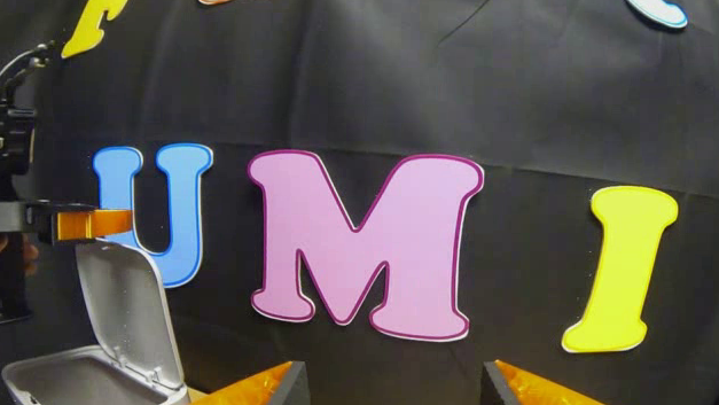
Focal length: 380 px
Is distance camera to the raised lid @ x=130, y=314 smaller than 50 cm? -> yes
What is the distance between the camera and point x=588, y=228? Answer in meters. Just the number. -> 0.427
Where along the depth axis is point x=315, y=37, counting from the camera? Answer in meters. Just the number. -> 0.520
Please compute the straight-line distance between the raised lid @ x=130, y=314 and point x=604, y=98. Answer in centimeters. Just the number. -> 69.3
